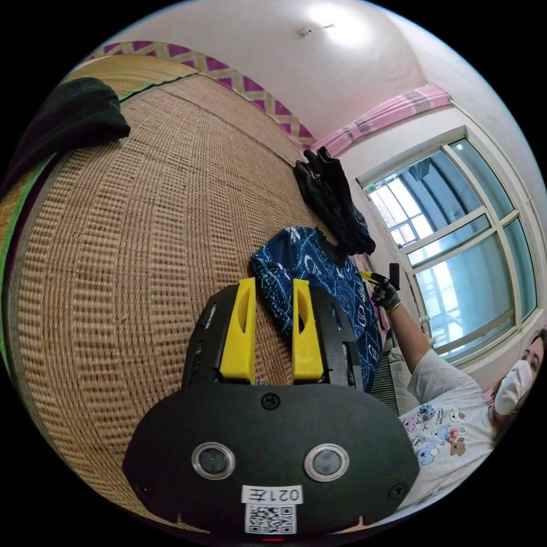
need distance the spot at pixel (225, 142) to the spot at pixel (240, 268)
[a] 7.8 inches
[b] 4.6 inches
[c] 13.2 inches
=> c
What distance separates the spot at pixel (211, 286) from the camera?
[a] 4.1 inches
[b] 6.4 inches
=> b
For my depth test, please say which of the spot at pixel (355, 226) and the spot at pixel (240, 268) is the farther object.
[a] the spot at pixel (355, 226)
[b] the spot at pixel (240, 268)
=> a
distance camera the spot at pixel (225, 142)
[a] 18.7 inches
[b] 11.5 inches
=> b
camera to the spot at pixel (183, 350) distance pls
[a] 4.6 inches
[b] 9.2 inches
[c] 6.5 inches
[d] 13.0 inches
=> a
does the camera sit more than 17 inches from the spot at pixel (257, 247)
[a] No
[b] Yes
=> a
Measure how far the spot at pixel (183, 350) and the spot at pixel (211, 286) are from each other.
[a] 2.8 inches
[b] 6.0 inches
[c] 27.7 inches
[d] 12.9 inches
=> a
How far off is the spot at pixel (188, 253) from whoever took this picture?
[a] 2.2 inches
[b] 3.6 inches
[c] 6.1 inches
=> c
